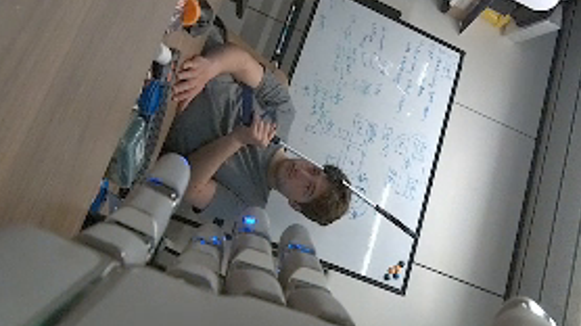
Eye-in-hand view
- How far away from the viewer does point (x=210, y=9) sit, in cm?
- About 118 centimeters.
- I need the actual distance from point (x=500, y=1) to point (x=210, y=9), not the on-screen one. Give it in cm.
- About 188 centimeters.
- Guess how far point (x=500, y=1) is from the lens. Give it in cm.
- About 242 centimeters.
